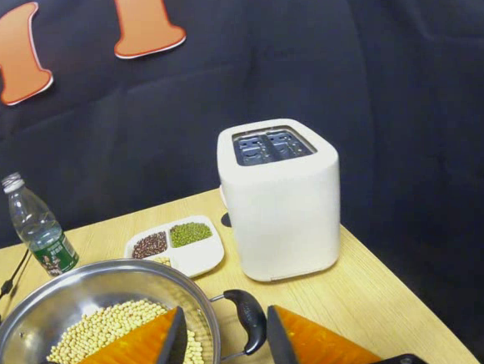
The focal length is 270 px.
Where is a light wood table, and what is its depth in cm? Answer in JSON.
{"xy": [379, 321], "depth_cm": 19.9}
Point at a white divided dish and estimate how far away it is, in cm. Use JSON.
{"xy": [179, 248], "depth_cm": 38.4}
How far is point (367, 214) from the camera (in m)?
0.748
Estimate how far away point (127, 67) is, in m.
0.483
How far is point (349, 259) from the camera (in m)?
0.294
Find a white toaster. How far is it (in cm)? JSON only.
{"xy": [280, 200], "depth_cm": 24.0}
